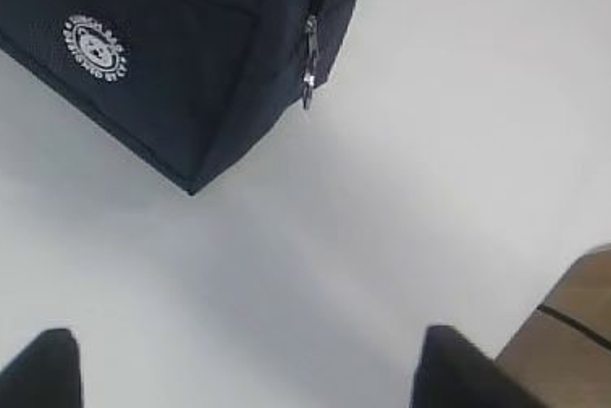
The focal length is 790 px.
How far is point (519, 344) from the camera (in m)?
0.405
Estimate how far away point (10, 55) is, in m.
0.428
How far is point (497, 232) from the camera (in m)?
0.426
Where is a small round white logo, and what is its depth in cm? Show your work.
Position in the image: (96, 47)
Edge pixels: (68, 20), (123, 75)
Span in the image = sqrt((123 - 68)^2 + (75 - 20)^2) = 78 px
Physical span: about 3.4 cm
Distance from the camera = focal length * physical span / span in the image = 790 * 3.4 / 78 = 34.4 cm
